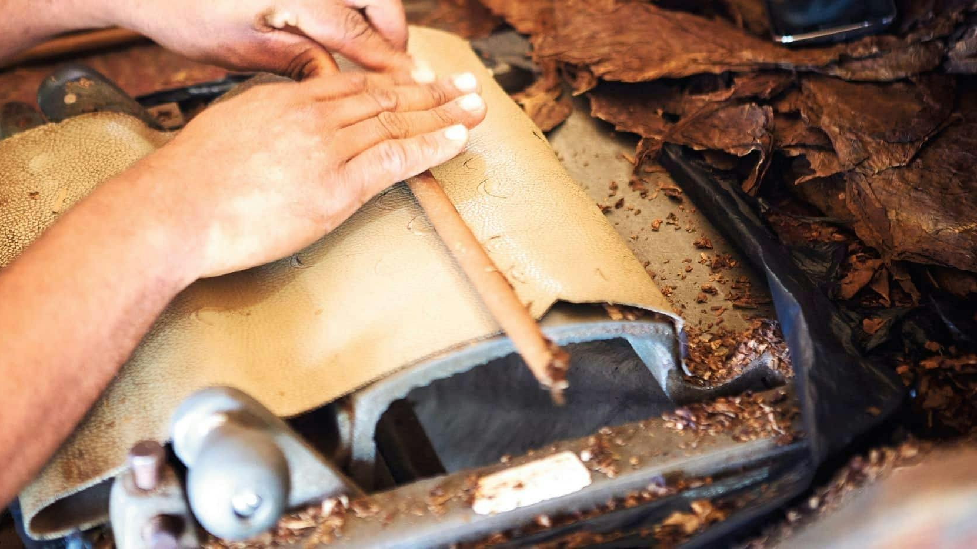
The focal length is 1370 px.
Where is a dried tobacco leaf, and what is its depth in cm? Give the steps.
Position in the image: (658, 29)
Opposite edges: (554, 13), (865, 53)
Size in pixels = sqrt((865 - 554)**2 + (53 - 13)**2) = 314 px
Real size ~ 20.6 cm
Depth = focal length * real size / size in pixels = 1370 * 20.6 / 314 = 89.9 cm
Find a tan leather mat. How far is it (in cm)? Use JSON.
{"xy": [309, 291], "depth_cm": 70.4}
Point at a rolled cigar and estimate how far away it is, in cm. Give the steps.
Position in the image: (492, 285)
Opposite edges: (417, 175), (563, 403)
Size in pixels = sqrt((563 - 417)**2 + (403 - 175)**2) = 271 px
Real size ~ 13.0 cm
Depth = focal length * real size / size in pixels = 1370 * 13.0 / 271 = 65.7 cm
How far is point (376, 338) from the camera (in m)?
0.678
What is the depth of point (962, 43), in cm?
82.2
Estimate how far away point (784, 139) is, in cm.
82.0
